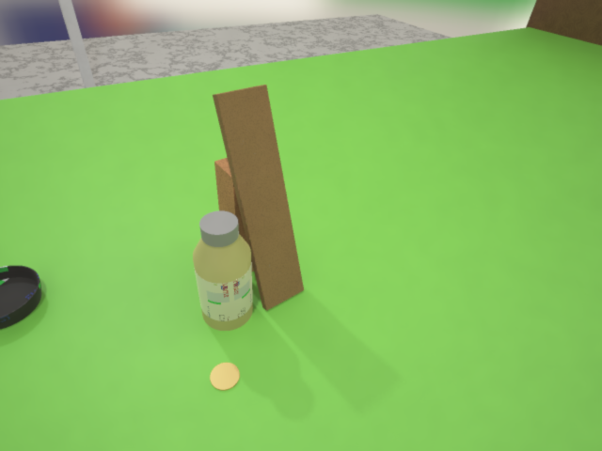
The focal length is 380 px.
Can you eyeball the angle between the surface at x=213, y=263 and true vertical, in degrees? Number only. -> 27
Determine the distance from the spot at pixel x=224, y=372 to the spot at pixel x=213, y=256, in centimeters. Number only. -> 10.1
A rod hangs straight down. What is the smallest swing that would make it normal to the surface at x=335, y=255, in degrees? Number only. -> 0
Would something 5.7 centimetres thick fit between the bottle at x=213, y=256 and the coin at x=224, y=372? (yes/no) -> No
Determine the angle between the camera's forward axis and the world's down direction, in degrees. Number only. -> 50
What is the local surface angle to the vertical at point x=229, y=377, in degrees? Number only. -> 90
